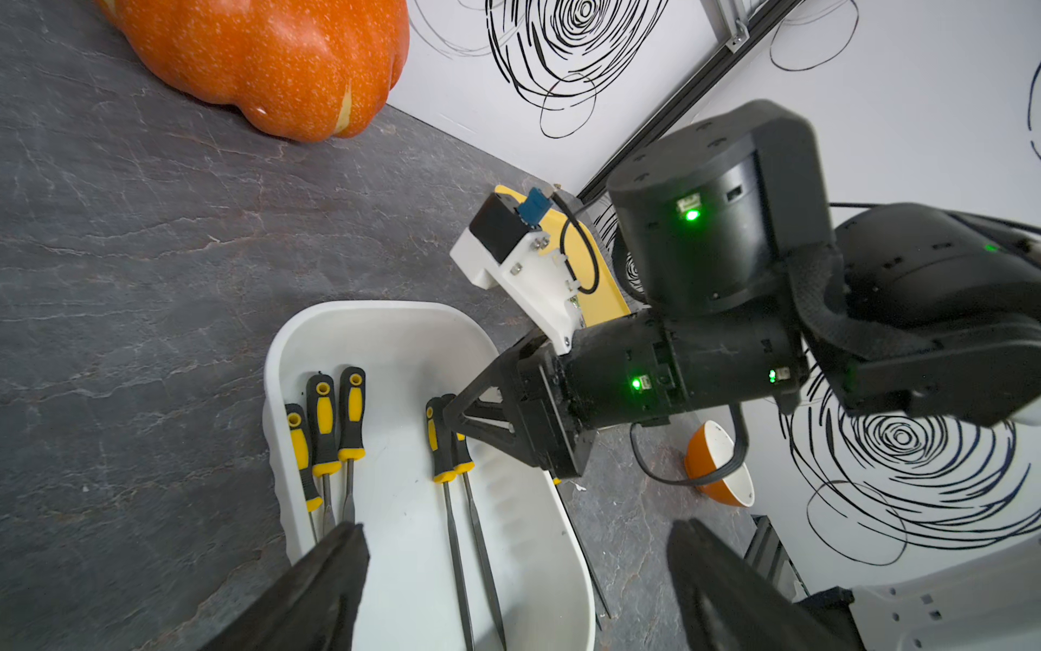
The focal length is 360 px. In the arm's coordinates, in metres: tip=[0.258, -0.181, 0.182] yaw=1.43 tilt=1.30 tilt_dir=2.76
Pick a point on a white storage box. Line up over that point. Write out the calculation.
White storage box: at (421, 349)
Going straight down, the gripper lands at: (304, 610)
Gap right in the picture ~ 0.025 m
Gap up in the picture ~ 0.168 m
Picture right, in the arm's axes = (cos(yaw), sin(yaw)) = (cos(1.43), sin(1.43)) = (0.140, 0.990)
Picture up, in the arm's axes = (-sin(yaw), cos(yaw)) = (-0.990, 0.140)
Move = gap right * picture right + gap up * picture up = 0.025 * (0.140, 0.990) + 0.168 * (-0.990, 0.140) = (-0.163, 0.048) m
Goal = tip + move = (0.258, -0.181) + (-0.163, 0.048) = (0.095, -0.133) m
Length of the move = sqrt((-0.163)**2 + 0.048**2) = 0.170 m
Lined up before moving (within 0.02 m)? 0.170 >= 0.02, so no
